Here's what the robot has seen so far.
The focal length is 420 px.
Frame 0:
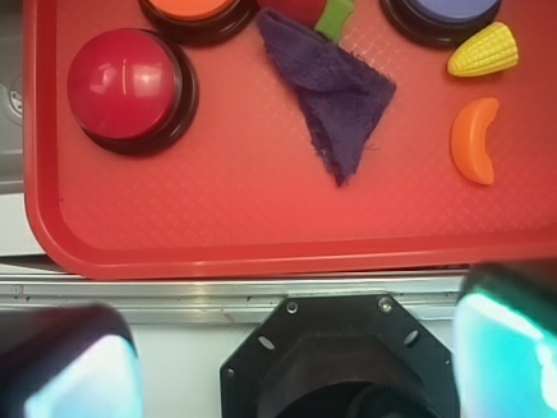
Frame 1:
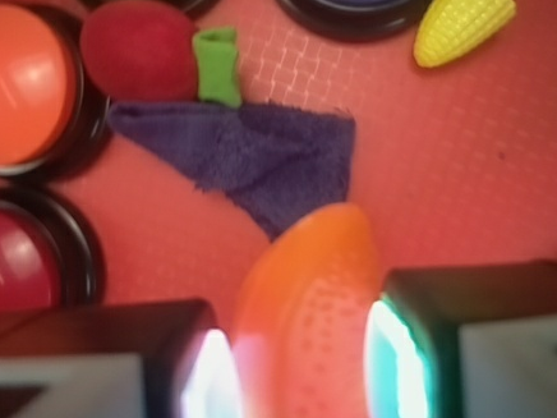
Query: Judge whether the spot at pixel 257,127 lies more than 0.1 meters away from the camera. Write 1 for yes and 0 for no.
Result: 1
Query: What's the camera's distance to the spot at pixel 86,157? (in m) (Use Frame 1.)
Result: 0.198 meters
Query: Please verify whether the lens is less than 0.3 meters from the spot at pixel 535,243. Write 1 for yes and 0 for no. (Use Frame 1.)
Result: 1
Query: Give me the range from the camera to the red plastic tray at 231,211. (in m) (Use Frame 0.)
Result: 0.292 meters
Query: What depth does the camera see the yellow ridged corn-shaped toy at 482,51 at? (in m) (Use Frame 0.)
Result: 0.258 meters
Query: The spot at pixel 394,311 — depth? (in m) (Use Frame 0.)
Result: 0.270 meters
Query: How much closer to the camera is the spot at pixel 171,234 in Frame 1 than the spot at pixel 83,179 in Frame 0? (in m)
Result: 0.089 meters
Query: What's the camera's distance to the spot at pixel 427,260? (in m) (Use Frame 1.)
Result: 0.197 meters
